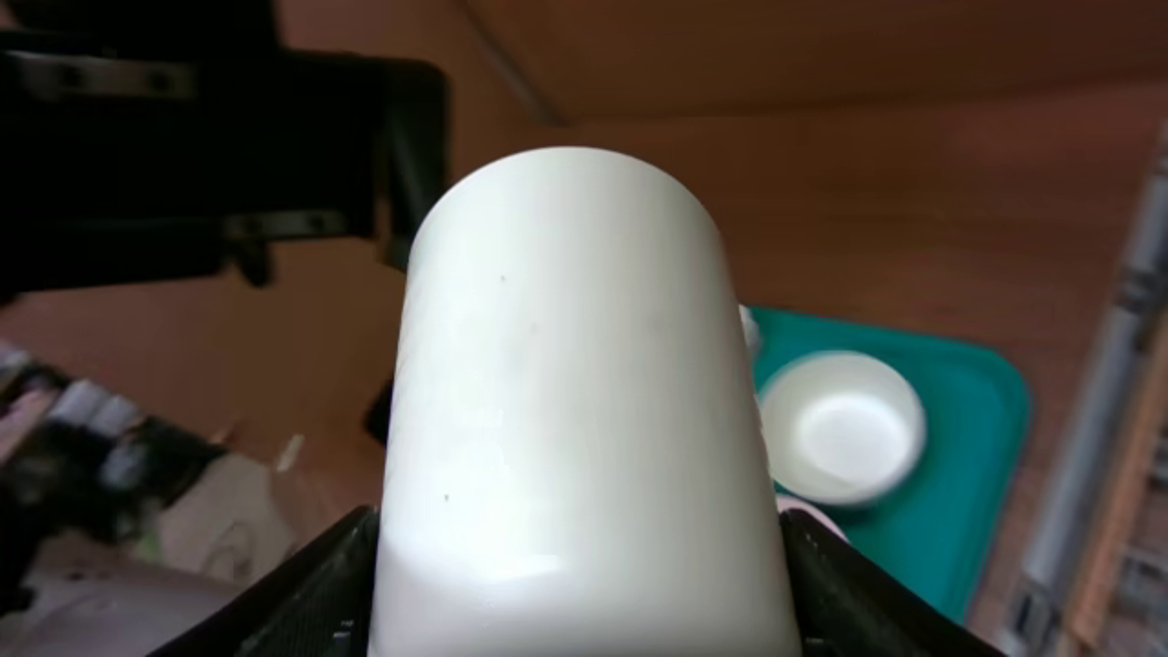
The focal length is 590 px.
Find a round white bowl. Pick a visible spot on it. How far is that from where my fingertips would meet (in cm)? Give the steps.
Where the fingertips would meet: at (577, 543), depth ≈ 9.5 cm
Round white bowl: at (842, 409), depth ≈ 46.9 cm
Ahead = object depth - fingertip depth = 46.9 - 9.5 = 37.4 cm
Right of the fingertips ≈ 20.9 cm
Down from the fingertips ≈ 3.2 cm
Straight-line distance = √(ahead² + right² + down²) = √(37.4² + 20.9² + 3.2²) = 43.0 cm
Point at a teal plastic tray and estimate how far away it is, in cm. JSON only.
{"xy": [922, 531], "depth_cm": 40.7}
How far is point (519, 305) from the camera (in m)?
0.085
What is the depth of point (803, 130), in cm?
70.5
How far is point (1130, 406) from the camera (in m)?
0.354
